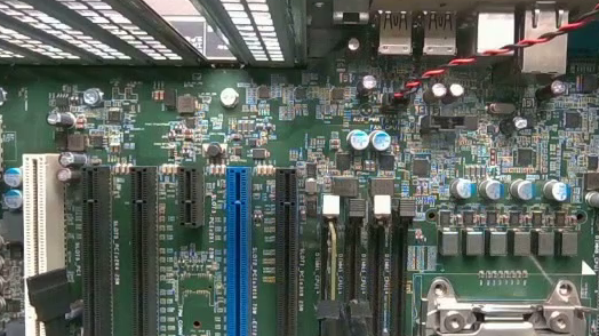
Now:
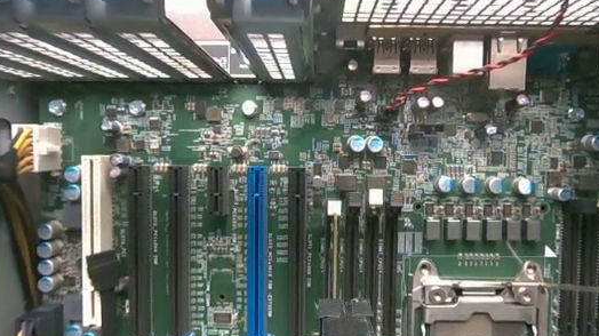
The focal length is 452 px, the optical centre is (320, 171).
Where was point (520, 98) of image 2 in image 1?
[556, 85]
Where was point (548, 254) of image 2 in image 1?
[585, 271]
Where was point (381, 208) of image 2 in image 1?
[388, 218]
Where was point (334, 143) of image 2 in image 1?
[331, 139]
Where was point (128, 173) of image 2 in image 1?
[82, 175]
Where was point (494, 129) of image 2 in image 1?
[524, 123]
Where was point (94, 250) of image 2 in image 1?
[39, 270]
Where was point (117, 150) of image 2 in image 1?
[68, 148]
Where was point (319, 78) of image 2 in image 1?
[313, 62]
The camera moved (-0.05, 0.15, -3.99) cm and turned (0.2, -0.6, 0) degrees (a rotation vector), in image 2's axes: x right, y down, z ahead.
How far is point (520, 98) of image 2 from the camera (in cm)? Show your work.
Same point in image 1: (556, 85)
Lens distortion: small
Without the rotation = (556, 85) rotated by (-0.2, 0.6, 0) degrees = (562, 86)
Disparity in x = 562 - 520 = 42 px
Pixels from centre = 562 - 320 = 242 px
Depth = (focal length · move right - pixels from centre · move ahead) / disparity = (452 · (-0.05) - 242 · (-3.99)) / 42 = (-22.6 - (-965.58)) / 42 = 942.98 / 42 = 22.5 cm
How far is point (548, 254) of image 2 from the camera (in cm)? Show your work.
Same point in image 1: (585, 271)
Lens distortion: small
Without the rotation = (585, 271) rotated by (-0.2, 0.6, 0) degrees = (592, 273)
Disparity in x = 592 - 548 = 44 px
Pixels from centre = 592 - 320 = 272 px
Depth = (focal length · move right - pixels from centre · move ahead) / disparity = (452 · (-0.05) - 272 · (-3.99)) / 44 = (-22.6 - (-1085.28)) / 44 = 1062.68 / 44 = 24.2 cm
